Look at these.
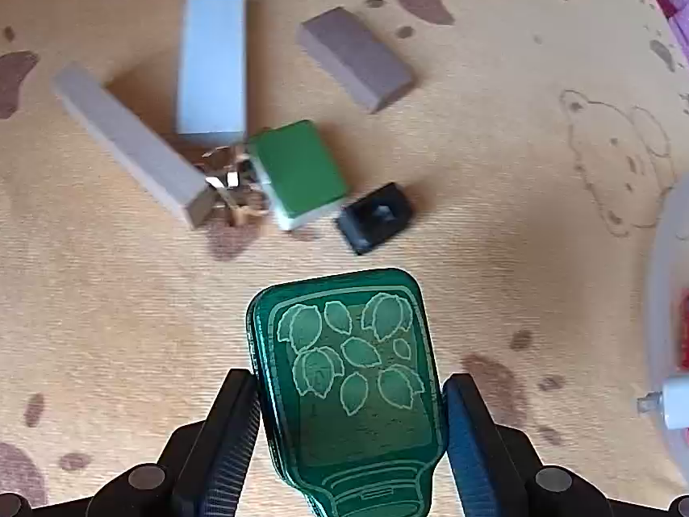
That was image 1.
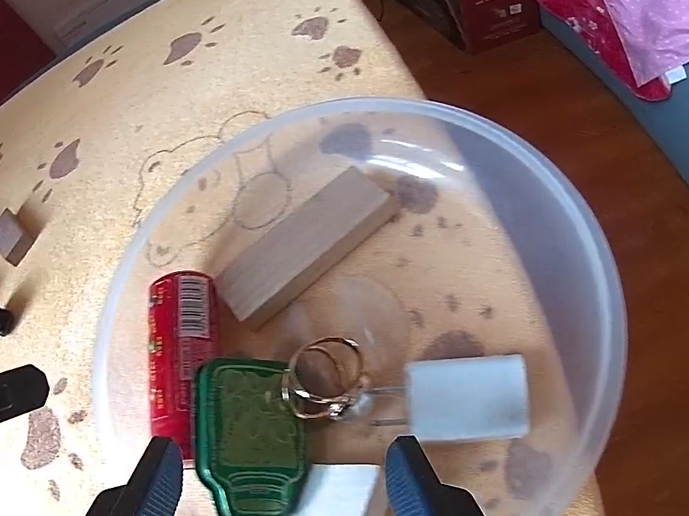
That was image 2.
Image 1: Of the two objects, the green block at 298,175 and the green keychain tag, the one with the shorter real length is the green block.
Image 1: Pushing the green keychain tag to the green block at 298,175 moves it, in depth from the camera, farther
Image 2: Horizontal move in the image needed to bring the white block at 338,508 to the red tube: left.
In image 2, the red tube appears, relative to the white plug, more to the left.
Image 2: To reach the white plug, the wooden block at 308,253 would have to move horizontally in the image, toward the right.
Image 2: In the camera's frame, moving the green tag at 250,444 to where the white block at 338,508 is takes 3.1 cm to the right, 1.9 cm down and 1.8 cm back.
